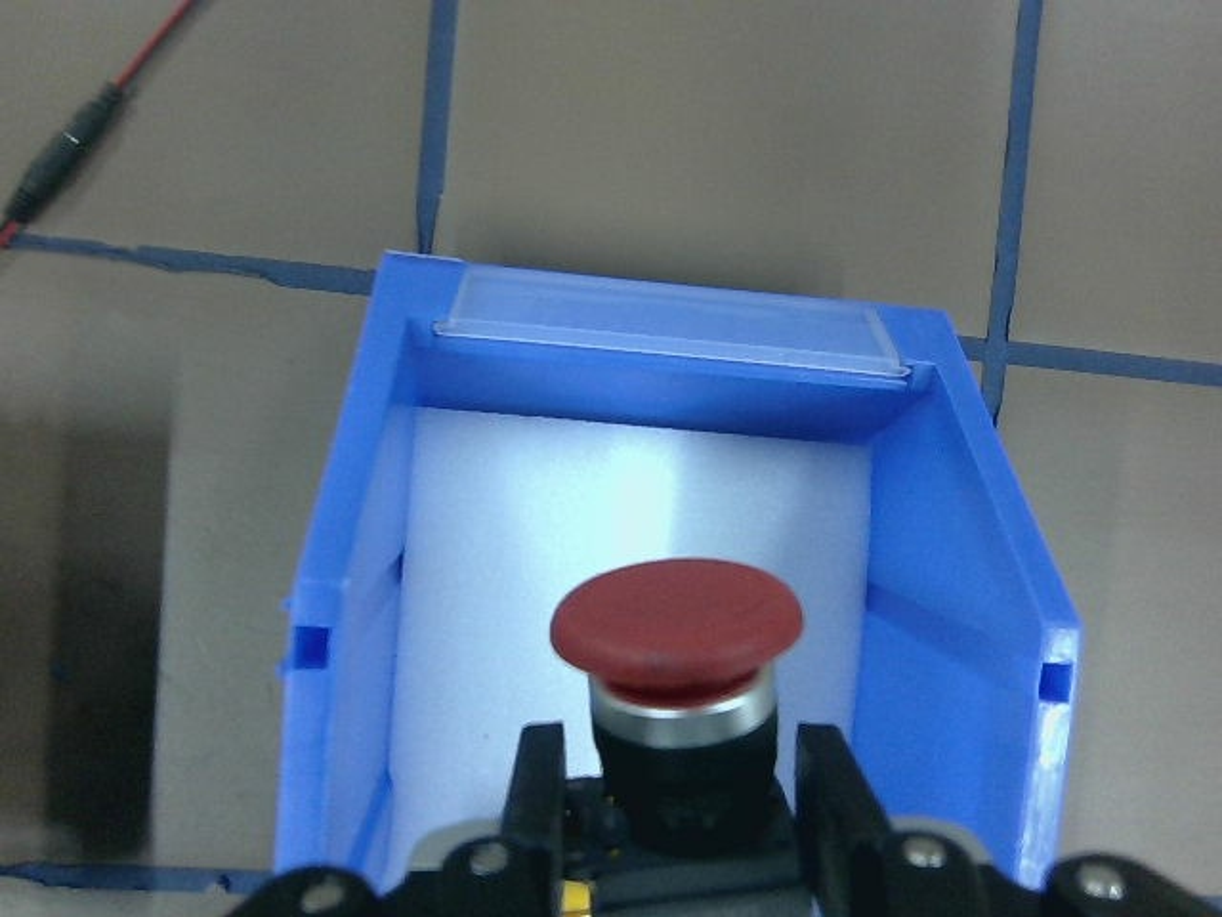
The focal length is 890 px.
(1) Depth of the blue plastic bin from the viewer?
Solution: 31.8 centimeters
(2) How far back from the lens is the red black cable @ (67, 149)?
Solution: 32.4 centimeters
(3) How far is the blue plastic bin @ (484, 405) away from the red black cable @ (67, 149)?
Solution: 18.0 centimeters
